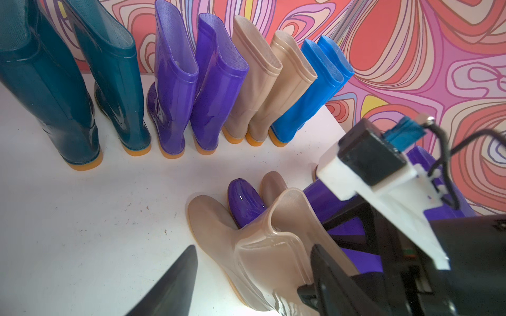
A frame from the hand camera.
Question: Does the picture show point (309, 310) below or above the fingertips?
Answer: In the picture, point (309, 310) is below the fingertips.

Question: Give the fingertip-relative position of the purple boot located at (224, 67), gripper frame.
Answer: Getting the fingertips onto the purple boot located at (224, 67) requires moving 47 mm left, 78 mm up and 248 mm forward.

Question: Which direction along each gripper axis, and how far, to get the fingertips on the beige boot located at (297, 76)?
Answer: In gripper coordinates, the offset from the fingertips to the beige boot located at (297, 76) is 97 mm right, 58 mm up and 356 mm forward.

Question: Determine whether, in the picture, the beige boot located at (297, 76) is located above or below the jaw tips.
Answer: The beige boot located at (297, 76) appears above the jaw tips in the picture.

